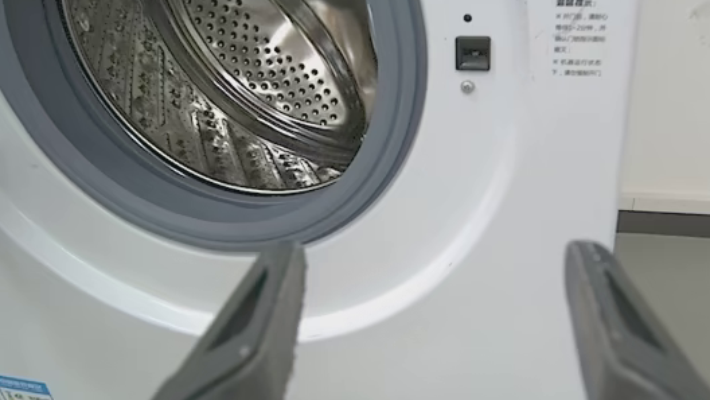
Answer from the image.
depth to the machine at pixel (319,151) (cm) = 88
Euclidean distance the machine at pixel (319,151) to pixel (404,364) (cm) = 40
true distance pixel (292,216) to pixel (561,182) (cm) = 21
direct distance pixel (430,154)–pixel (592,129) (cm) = 11
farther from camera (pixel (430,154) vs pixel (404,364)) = pixel (404,364)
